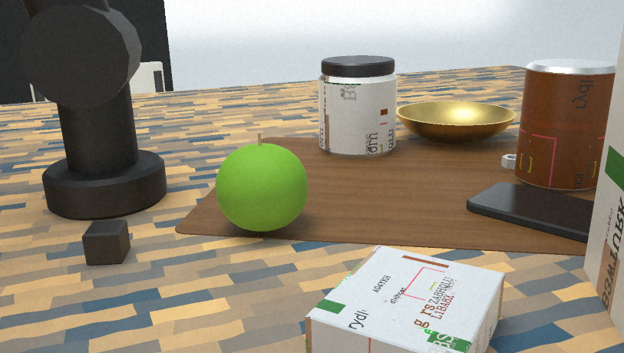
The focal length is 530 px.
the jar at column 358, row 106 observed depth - 56.2cm
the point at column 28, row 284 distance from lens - 34.2cm
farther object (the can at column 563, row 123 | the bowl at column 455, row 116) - the bowl
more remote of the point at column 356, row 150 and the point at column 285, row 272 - the point at column 356, row 150
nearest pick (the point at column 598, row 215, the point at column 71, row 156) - the point at column 598, row 215
